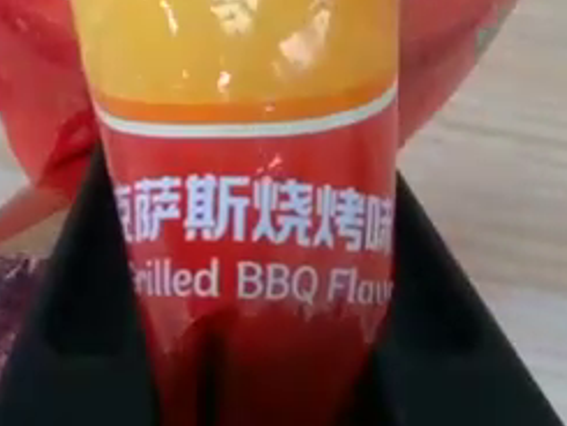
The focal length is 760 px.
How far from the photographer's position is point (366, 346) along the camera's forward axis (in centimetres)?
7.8

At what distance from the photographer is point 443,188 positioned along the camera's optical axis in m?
0.265

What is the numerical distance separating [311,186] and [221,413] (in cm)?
2.4

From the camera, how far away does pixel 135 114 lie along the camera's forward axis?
0.068 metres

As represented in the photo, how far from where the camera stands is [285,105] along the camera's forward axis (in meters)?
0.066

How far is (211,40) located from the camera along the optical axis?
6.5 cm

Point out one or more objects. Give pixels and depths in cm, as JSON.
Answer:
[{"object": "bag", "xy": [251, 17], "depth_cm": 6.5}]

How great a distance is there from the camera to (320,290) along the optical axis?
0.236 feet

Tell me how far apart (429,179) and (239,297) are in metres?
0.205

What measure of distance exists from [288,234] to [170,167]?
12 millimetres

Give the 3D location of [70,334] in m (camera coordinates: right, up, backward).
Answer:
(-0.022, -0.013, -0.078)

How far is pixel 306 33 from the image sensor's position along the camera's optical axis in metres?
0.066

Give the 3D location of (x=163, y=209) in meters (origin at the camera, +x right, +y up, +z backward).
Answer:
(-0.011, 0.000, -0.069)

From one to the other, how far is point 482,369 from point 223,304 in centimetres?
2.7

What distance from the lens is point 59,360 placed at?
0.073 metres
